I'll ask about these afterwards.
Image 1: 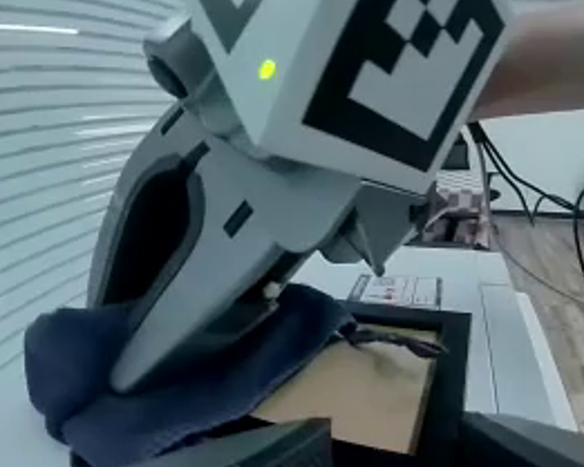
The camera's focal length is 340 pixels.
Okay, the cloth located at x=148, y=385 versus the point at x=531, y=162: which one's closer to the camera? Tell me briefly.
The cloth located at x=148, y=385 is the nearer one.

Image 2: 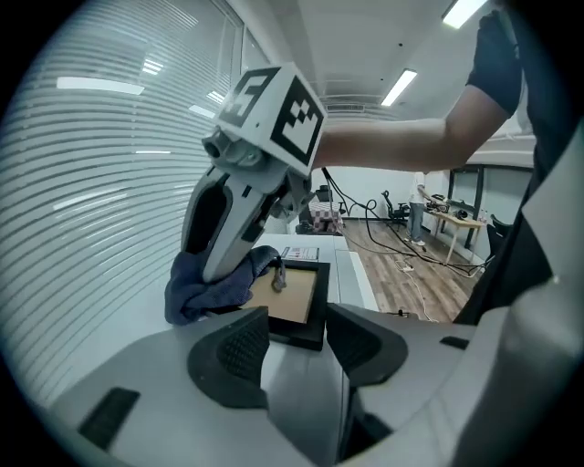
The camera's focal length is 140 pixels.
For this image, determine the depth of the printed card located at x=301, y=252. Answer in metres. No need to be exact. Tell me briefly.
The camera is 0.26 metres from the printed card located at x=301, y=252.

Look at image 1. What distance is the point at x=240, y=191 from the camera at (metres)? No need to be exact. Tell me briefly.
Estimated at 0.12 metres.

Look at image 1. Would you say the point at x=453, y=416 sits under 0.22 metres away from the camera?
yes

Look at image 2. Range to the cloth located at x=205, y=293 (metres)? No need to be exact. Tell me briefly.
0.12 metres from the camera.

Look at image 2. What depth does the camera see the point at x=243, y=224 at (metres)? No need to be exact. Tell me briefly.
Depth: 0.12 metres.

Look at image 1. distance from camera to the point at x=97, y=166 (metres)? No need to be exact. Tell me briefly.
0.44 metres from the camera.

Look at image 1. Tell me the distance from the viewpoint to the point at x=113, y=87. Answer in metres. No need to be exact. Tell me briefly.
Around 0.45 metres.

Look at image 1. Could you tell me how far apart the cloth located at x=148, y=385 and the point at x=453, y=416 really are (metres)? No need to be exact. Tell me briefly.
Approximately 0.13 metres.

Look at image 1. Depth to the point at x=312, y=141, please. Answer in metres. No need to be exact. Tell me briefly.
I'd say 0.08 metres.

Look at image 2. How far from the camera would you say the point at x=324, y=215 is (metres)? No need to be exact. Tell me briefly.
1.71 metres, roughly.

